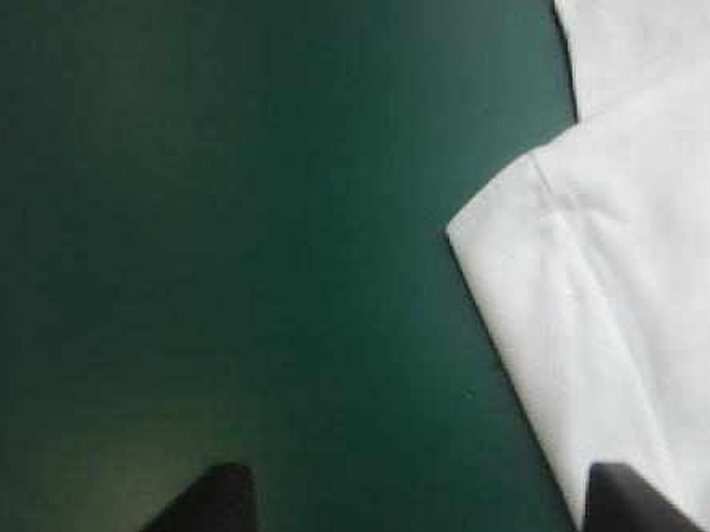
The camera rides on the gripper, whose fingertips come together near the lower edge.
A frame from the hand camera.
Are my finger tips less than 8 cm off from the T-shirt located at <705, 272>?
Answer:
No.
